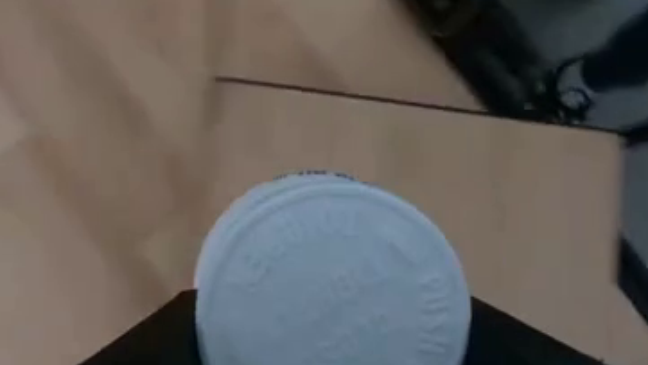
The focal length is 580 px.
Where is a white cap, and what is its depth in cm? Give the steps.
Position in the image: (334, 310)
Edges: (198, 316), (469, 316)
Size in the image = 469 − 198 = 271 px
True size ≈ 4.1 cm
Distance = focal length × true size / size in the image = 580 × 4.1 / 271 = 8.8 cm
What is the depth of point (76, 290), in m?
0.29
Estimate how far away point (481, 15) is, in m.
0.28
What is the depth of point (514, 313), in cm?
27.0
